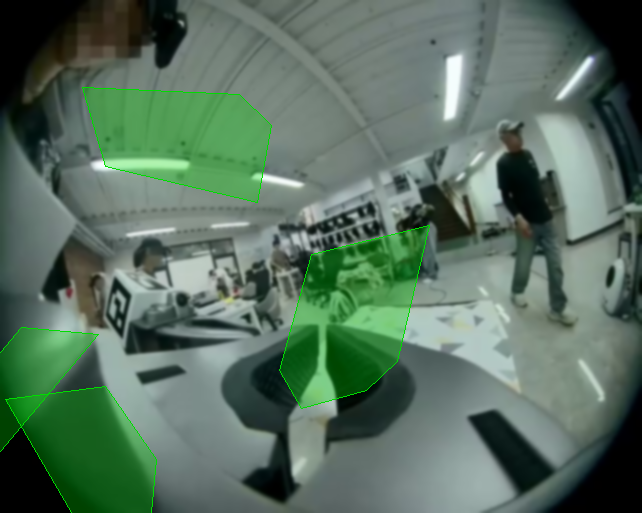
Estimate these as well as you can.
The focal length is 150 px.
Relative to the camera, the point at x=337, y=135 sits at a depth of 7.7 ft.
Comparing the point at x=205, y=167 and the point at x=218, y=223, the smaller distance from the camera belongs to the point at x=205, y=167.
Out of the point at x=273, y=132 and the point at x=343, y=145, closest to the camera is the point at x=273, y=132.
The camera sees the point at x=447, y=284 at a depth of 6.9 ft.
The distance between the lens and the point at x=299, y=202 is 17.7 ft.
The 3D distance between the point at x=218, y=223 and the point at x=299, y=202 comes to 9.4 ft.
